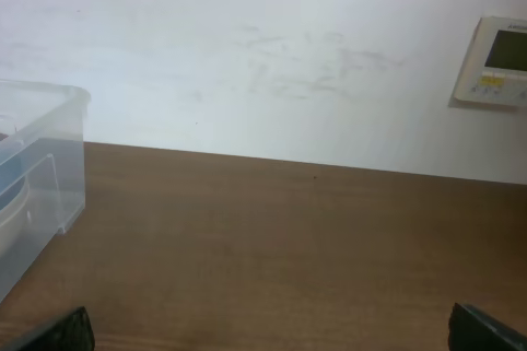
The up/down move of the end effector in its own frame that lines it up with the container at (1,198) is 4 centimetres down.
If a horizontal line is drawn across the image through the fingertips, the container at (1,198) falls above it.
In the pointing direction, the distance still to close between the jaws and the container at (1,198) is 17 centimetres.
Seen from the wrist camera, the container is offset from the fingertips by 20 centimetres to the left.
